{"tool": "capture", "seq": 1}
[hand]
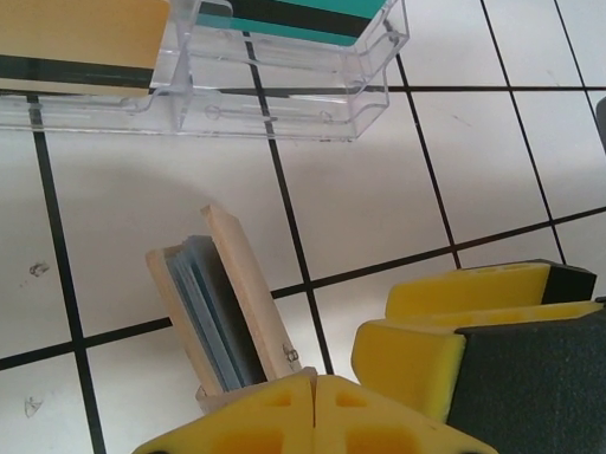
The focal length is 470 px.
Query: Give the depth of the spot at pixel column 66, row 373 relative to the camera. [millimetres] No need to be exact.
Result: 168
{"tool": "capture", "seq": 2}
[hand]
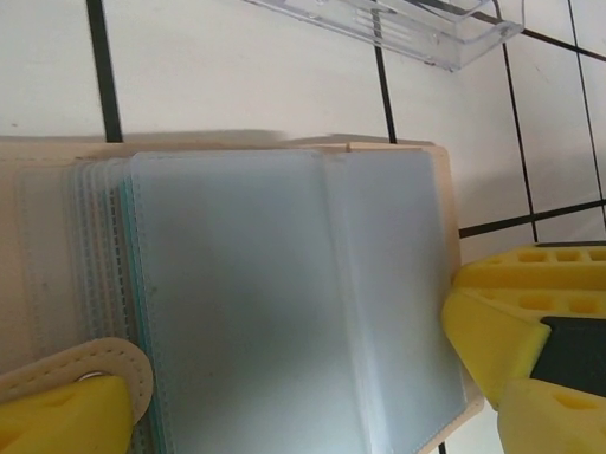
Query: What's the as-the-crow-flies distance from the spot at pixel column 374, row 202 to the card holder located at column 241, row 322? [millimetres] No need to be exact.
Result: 62
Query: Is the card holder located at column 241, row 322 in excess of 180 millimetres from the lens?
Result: No
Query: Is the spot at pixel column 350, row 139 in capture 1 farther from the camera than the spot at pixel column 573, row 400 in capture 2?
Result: Yes
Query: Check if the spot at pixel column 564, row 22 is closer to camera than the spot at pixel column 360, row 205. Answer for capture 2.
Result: No
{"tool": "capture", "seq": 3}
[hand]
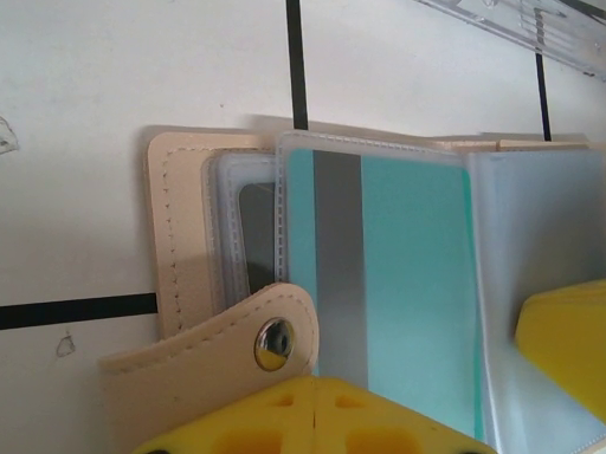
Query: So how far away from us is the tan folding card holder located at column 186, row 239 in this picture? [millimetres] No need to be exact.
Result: 94
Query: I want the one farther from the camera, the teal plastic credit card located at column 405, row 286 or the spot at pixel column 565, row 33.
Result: spot at pixel column 565, row 33
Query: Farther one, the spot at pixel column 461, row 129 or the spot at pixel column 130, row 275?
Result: spot at pixel column 461, row 129
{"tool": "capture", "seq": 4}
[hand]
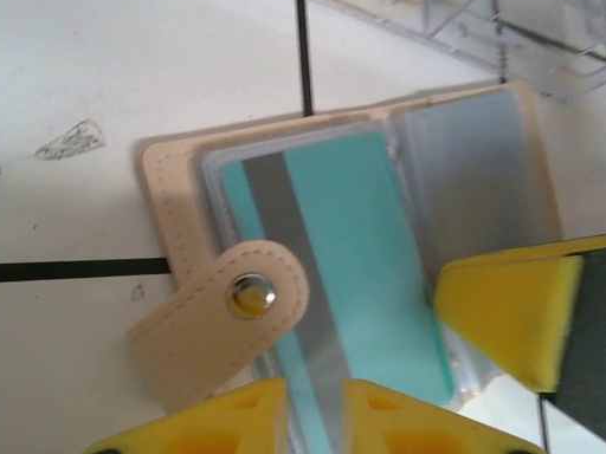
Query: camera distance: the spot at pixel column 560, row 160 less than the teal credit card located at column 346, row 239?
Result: No
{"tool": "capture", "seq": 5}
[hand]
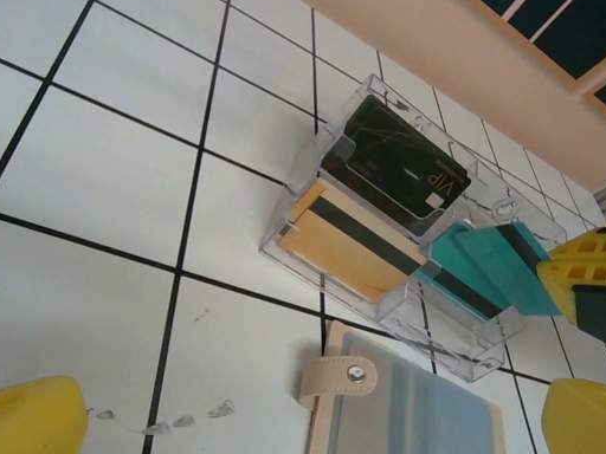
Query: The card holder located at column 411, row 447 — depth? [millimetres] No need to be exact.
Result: 282
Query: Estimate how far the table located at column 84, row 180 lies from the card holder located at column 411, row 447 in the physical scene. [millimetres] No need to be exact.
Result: 247
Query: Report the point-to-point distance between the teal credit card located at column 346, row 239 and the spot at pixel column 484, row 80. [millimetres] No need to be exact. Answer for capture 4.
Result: 106
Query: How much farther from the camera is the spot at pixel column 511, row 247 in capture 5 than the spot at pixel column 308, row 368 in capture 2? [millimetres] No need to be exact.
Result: 172
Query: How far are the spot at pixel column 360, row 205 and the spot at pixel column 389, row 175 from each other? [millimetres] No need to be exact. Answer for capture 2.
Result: 19
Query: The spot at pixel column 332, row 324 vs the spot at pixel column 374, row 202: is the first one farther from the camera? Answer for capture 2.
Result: No
